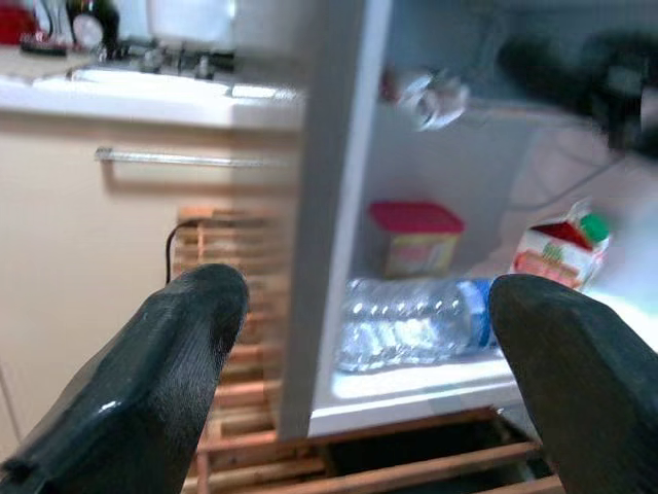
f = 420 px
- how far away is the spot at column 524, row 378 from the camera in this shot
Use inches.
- About 3.5 in.
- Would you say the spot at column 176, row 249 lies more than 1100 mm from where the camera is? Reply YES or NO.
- NO
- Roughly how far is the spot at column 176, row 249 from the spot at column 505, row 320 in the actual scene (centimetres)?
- Around 51.2 cm.
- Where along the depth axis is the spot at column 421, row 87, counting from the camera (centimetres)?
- About 26.6 cm from the camera.
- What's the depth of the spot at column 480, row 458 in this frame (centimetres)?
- The camera is 30.6 cm from the spot at column 480, row 458.
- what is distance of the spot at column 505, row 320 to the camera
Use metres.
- Depth: 0.095 m.
